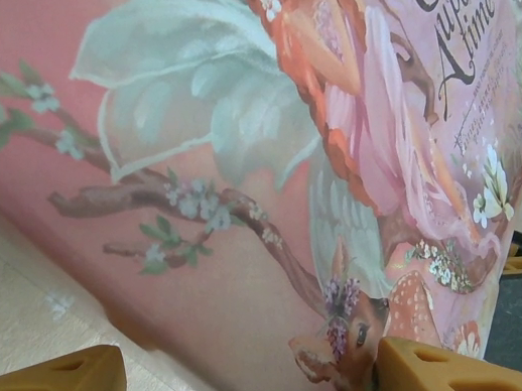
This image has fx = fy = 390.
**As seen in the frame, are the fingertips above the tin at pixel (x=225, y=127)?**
no

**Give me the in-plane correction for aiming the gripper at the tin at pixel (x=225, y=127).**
left 0.003 metres / up 0.056 metres

